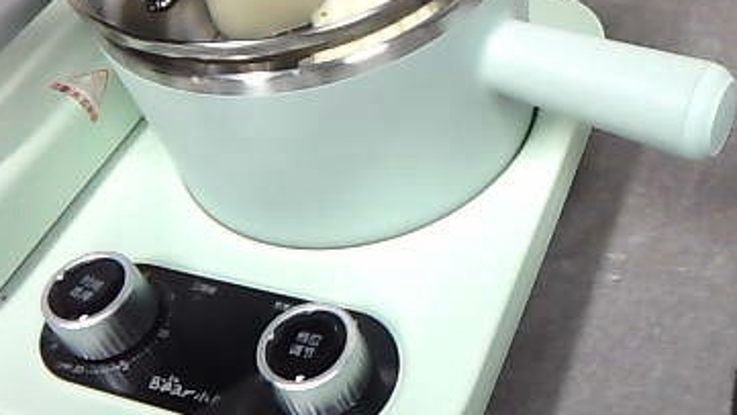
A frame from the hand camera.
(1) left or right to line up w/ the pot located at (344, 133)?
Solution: left
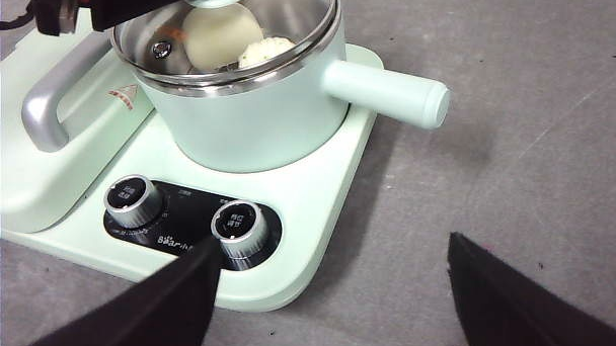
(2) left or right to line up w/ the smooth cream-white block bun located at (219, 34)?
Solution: left
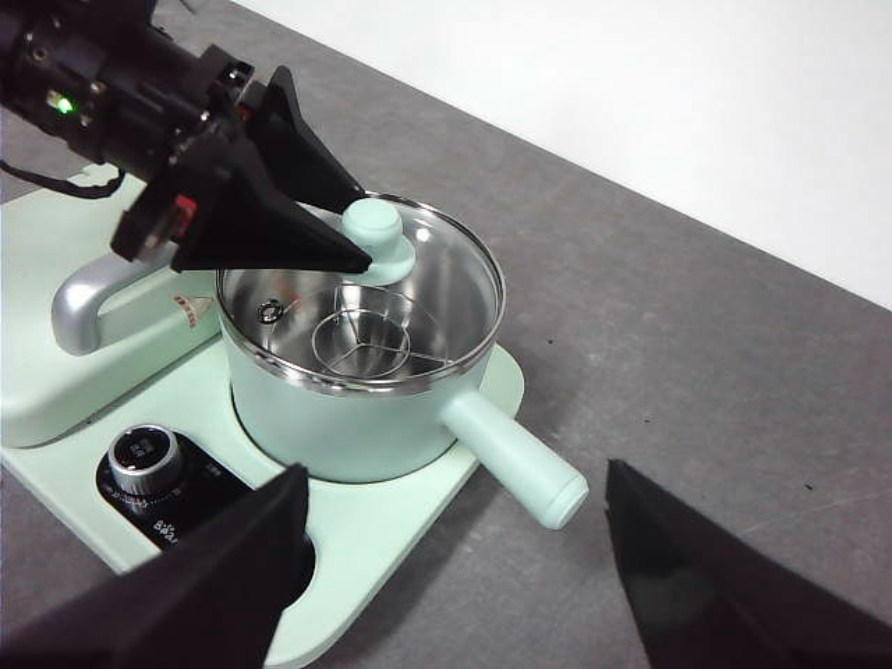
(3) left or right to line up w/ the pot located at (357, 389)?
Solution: left
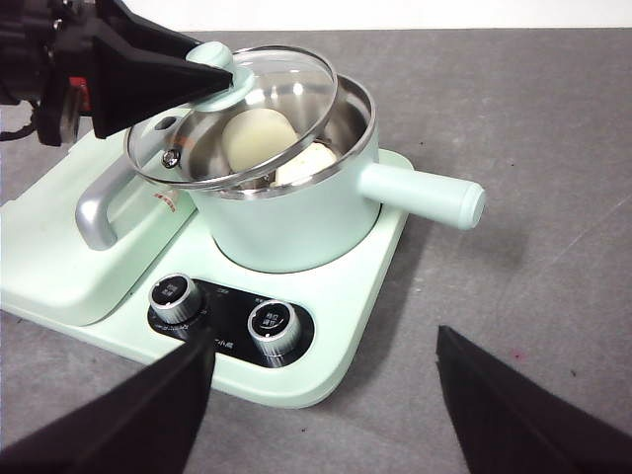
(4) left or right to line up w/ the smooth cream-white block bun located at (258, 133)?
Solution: left
